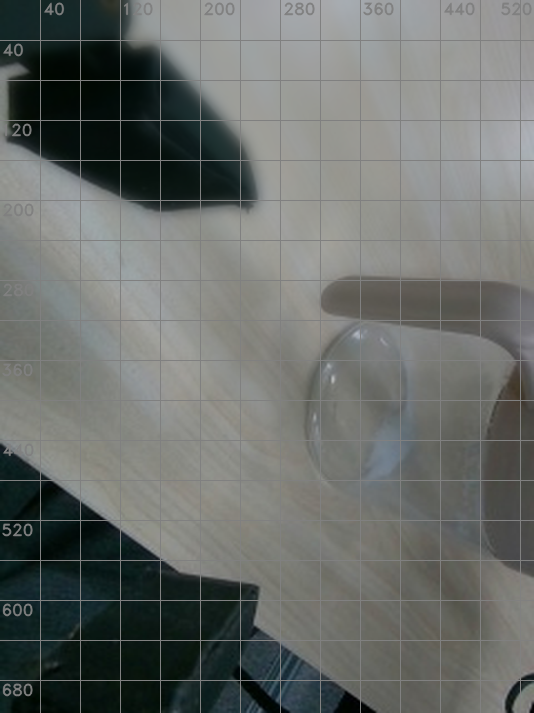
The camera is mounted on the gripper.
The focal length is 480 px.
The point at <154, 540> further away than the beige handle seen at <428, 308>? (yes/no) Yes.
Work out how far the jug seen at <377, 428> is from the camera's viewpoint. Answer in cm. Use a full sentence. In this image, the depth of the jug seen at <377, 428> is roughly 16.9cm.
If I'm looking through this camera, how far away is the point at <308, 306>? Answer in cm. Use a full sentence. The depth of the point at <308, 306> is 19.0cm.
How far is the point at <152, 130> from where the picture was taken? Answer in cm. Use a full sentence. The point at <152, 130> is at a depth of 6.5cm.
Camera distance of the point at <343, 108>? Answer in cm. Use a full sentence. The z-distance from the camera to the point at <343, 108> is 18.8cm.
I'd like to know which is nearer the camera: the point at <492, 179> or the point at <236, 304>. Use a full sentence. Comparing how far the point at <492, 179> and the point at <236, 304> are from the camera, the nearer is the point at <236, 304>.
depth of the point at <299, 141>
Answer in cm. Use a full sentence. From where the picture was taken, the point at <299, 141> is about 17.7cm away.
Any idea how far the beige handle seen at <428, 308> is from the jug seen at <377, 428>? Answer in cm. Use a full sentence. The beige handle seen at <428, 308> and the jug seen at <377, 428> are 5.3cm apart.
